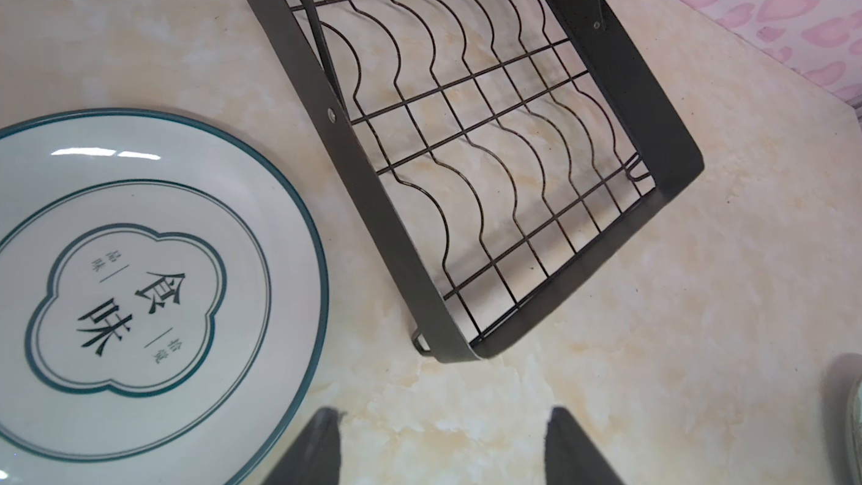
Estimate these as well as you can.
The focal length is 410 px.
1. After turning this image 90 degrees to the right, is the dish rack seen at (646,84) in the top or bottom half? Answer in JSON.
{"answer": "bottom"}
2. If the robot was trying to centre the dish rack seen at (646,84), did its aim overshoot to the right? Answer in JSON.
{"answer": "no"}
